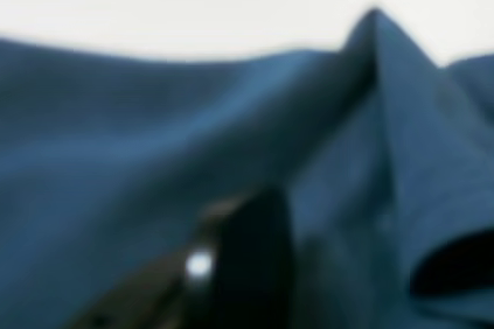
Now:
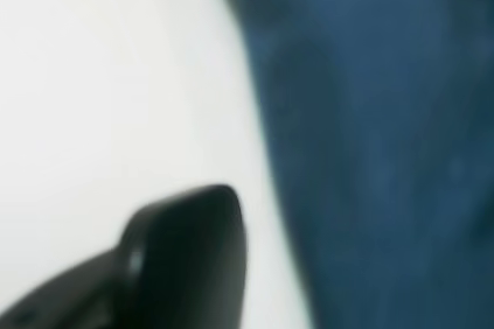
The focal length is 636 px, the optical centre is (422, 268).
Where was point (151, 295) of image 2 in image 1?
on the gripper
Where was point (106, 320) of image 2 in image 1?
on the gripper
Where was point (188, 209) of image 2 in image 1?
on the gripper
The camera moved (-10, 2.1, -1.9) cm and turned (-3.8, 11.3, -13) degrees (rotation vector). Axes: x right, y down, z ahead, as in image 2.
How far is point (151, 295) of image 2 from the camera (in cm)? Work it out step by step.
Match in image 1: it moves with the camera, so can't triangulate
Depth by eye ≈ 7.6 cm
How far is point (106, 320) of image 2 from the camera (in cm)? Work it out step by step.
Match in image 1: it moves with the camera, so can't triangulate
Depth by eye ≈ 7.3 cm
